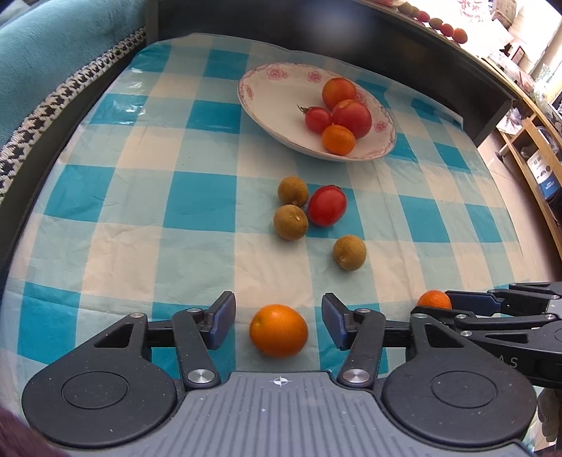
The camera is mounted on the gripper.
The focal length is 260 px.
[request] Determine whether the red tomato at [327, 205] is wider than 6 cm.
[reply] no
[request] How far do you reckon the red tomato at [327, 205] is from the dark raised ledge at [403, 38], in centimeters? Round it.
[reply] 31 cm
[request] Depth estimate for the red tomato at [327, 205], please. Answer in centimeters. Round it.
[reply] 20 cm
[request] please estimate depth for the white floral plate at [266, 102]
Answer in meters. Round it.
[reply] 0.27 m
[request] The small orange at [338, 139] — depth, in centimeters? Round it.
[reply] 24 cm
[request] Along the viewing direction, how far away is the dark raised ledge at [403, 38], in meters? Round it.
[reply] 0.27 m
